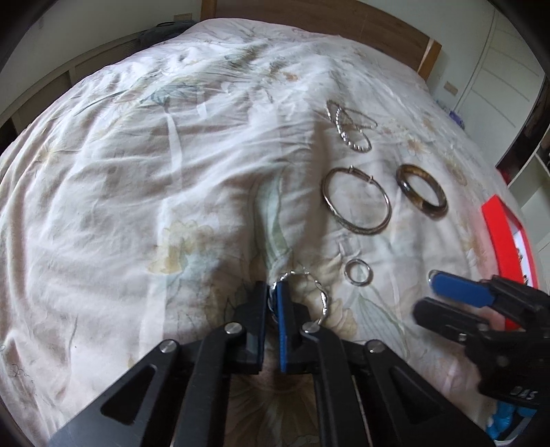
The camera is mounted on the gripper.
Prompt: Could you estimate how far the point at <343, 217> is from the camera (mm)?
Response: The camera is 162 mm from the point at <343, 217>.

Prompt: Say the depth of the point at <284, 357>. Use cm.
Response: That's 6.9 cm.

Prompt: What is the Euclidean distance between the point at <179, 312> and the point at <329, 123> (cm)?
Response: Looks like 21.9 cm.

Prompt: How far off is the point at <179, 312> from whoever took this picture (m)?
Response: About 0.082 m from the camera.

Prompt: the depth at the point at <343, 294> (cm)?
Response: Estimated at 12.8 cm.

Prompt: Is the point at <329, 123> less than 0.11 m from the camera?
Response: No.

